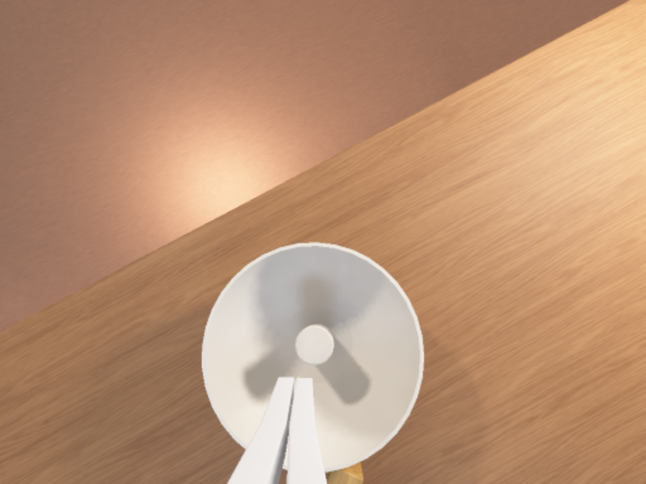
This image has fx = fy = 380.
Measured from the camera, the cylinder at (314, 344) is fourteen inches away.
The distance from the camera to the bowl at (357, 367) is fifteen inches.
Looking through the camera, pixel (543, 223) is about sixteen inches away.
The distance from the camera to pixel (403, 88) is forty-six inches.
